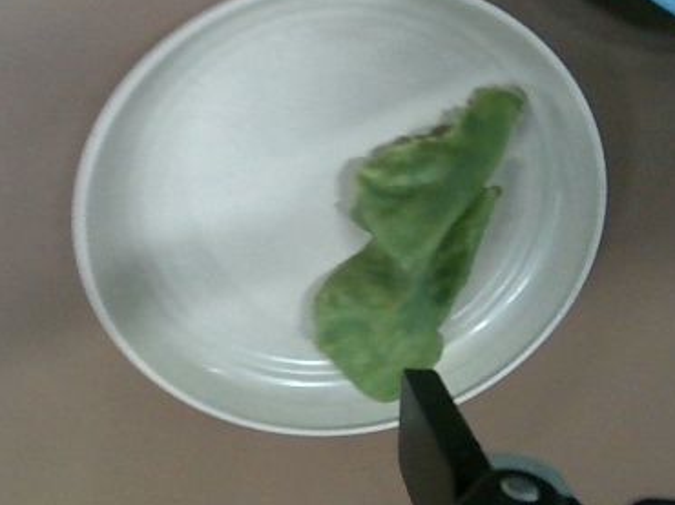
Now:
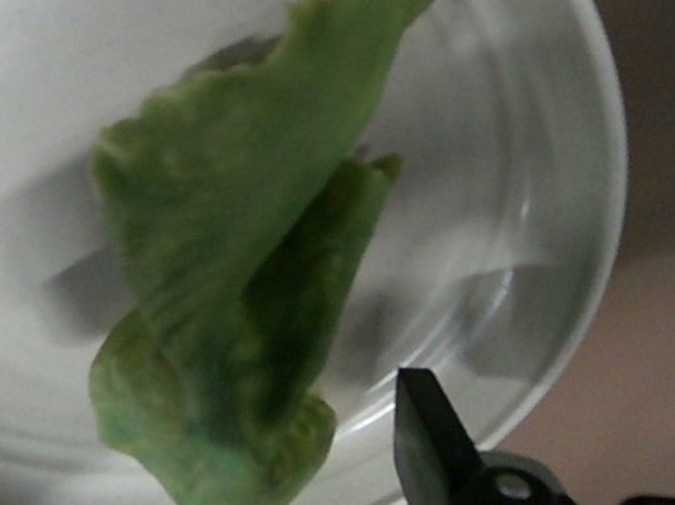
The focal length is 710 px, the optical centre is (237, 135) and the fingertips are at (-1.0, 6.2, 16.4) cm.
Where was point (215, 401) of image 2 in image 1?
[418, 295]
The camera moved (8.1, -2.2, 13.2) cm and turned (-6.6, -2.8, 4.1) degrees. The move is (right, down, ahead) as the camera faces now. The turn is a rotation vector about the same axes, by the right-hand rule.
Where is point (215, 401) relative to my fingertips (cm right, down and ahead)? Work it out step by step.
Match in image 1: (418, 295)
Lens distortion: small
With the camera's turn undone = (418, 295) rotated by (6.6, 2.8, -4.1) degrees = (460, 198)
Shift in x = 460 - 215 = 245 px
Pixels from centre = 460 - 237 = 223 px
Depth = (focal length * move right - pixels from centre * move ahead) / shift = (710 * 8.1 - 223 * 13.2) / 245 = (5751 - 2943.6) / 245 = 2807.4 / 245 = 11.5 cm
Right of the camera = (x - centre x) * depth / focal length = (215 - 237) * 11.5 / 710 = -0.4 cm
Down from the camera = (y - centre y) * depth / focal length = (401 - 135) * 11.5 / 710 = 4.3 cm
From the fingertips = (right, down, depth) - fingertips = (-0.4, 4.3, 11.5) - (-1.0, 6.2, 16.4) = (0.6, -1.9, -4.9) cm
Is that point where the fingertips would close? no
